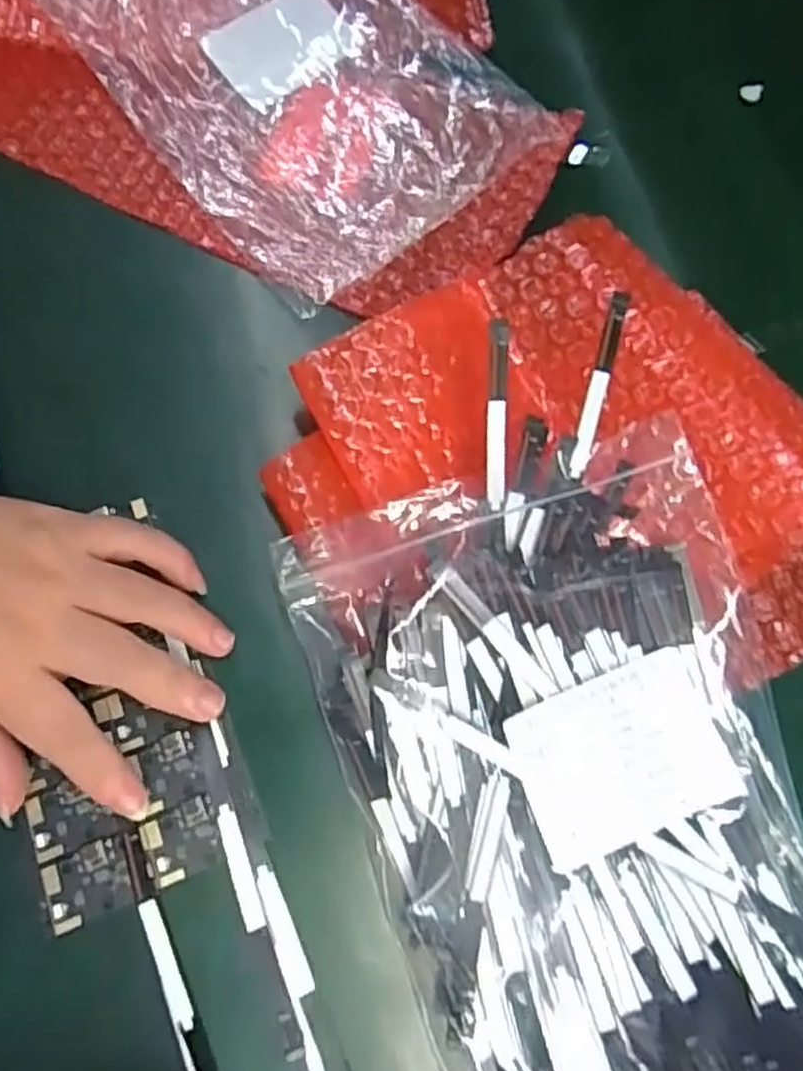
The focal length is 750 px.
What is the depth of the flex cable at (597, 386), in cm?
26.6
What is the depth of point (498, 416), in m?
0.258
